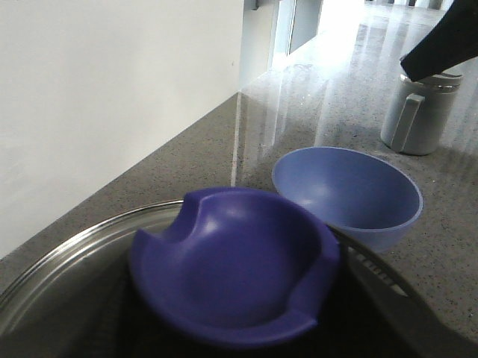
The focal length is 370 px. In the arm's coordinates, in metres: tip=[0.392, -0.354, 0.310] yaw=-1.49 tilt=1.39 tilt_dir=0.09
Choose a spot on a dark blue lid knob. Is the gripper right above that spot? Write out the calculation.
Dark blue lid knob: at (235, 261)
Going straight down, the gripper lands at: (238, 268)
Offset right in the picture ~ -0.001 m
Offset up in the picture ~ -0.007 m
Picture right, in the arm's axes = (cos(yaw), sin(yaw)) = (cos(-1.49), sin(-1.49)) = (0.081, -0.997)
Picture up, in the arm's axes = (-sin(yaw), cos(yaw)) = (0.997, 0.081)
Move = offset right * picture right + offset up * picture up = -0.001 * (0.081, -0.997) + (-0.007) * (0.997, 0.081) = (-0.007, 0.000) m
New position = tip + move = (0.392, -0.354) + (-0.007, 0.000) = (0.385, -0.354) m
Distance to move = sqrt((-0.007)**2 + 0.000**2) = 0.007 m
Lined up (within 0.02 m)? 0.007 < 0.02, so yes
